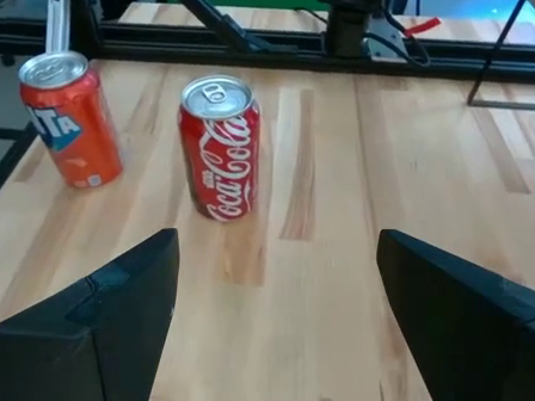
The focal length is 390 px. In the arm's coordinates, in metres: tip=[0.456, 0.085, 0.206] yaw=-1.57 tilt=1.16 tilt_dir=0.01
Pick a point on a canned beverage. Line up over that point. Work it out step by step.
Canned beverage: pixel (61, 94)
Spot straight below the gripper: below the image
Error right in the image ≈ -0.167 m
Error up in the image ≈ 0.206 m
Image right, in the arm's axes = (cos(yaw), sin(yaw)) = (cos(-1.57), sin(-1.57)) = (0.001, -1.000)
Image up, in the arm's axes = (-sin(yaw), cos(yaw)) = (1.000, 0.001)
Move = error right × image right + error up × image up = -0.167 × (0.001, -1.000) + 0.206 × (1.000, 0.001) = (0.206, 0.167) m
New position = tip + move = (0.456, 0.085) + (0.206, 0.167) = (0.662, 0.252) m
Distance to move = √(0.206² + 0.167²) = 0.265 m
Lined up already (within 0.02 m)? 0.265 ≥ 0.02, so no
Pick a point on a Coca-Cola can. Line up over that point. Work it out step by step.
Coca-Cola can: pixel (219, 118)
Spot straight below the gripper: below the image
Error right in the image ≈ -0.036 m
Error up in the image ≈ 0.166 m
Image right, in the arm's axes = (cos(yaw), sin(yaw)) = (cos(-1.57), sin(-1.57)) = (0.001, -1.000)
Image up, in the arm's axes = (-sin(yaw), cos(yaw)) = (1.000, 0.001)
Move = error right × image right + error up × image up = -0.036 × (0.001, -1.000) + 0.166 × (1.000, 0.001) = (0.166, 0.036) m
New position = tip + move = (0.456, 0.085) + (0.166, 0.036) = (0.622, 0.121) m
Distance to move = √(0.166² + 0.036²) = 0.170 m
Lined up already (within 0.02 m)? 0.170 ≥ 0.02, so no
